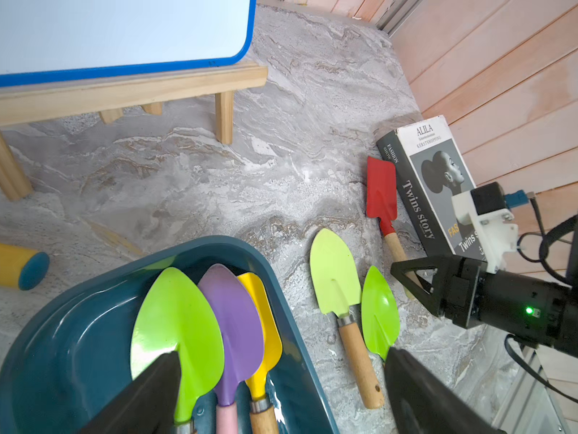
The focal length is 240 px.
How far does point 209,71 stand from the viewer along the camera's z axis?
0.619ft

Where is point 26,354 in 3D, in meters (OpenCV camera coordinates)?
(-0.140, 0.068, 0.124)

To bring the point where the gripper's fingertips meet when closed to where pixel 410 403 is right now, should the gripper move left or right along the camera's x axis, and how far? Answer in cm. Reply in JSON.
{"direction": "right", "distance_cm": 4.1}

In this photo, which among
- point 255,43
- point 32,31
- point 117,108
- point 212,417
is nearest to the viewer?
point 32,31

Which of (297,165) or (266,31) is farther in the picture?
(266,31)

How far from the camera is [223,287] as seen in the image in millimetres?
208

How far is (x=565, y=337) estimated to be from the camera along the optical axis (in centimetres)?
21.5

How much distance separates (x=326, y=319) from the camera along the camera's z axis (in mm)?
292

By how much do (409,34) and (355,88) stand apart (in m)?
0.248

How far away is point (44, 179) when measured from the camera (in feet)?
0.630

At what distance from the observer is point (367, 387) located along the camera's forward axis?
0.850 ft

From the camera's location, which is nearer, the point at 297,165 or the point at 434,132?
the point at 297,165

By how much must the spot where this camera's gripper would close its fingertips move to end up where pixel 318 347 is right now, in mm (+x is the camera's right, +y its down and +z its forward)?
(36, 88, 183)

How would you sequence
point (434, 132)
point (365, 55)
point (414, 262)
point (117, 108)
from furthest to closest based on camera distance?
1. point (365, 55)
2. point (434, 132)
3. point (414, 262)
4. point (117, 108)

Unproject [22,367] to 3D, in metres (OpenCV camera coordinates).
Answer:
(-0.142, 0.075, 0.123)

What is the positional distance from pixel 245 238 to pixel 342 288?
140 millimetres

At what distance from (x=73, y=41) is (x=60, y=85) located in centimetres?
2.5

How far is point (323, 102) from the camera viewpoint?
388mm

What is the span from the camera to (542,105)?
1.431ft

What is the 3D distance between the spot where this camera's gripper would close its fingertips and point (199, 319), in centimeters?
12.7

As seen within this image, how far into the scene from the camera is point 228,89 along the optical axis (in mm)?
205

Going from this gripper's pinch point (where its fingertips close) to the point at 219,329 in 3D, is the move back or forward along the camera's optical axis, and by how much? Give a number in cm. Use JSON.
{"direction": "forward", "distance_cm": 10.3}

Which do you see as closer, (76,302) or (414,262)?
(76,302)

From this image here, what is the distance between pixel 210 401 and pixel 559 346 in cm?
31.2

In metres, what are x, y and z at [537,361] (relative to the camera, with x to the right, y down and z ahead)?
(0.523, 0.285, 0.518)

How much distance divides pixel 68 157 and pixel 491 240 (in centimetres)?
42.4

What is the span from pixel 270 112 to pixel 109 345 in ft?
0.950
